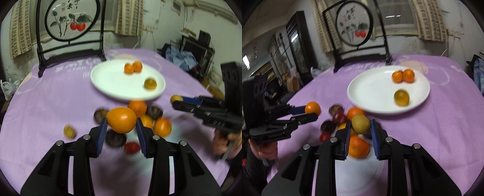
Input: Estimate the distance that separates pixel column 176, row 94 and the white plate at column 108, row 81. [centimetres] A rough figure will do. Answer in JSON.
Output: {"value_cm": 25}
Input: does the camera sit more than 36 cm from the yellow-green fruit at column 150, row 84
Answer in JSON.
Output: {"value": false}
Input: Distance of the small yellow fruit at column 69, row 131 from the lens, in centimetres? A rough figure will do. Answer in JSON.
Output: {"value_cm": 15}
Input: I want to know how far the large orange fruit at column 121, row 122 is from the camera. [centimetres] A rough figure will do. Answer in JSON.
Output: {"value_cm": 11}
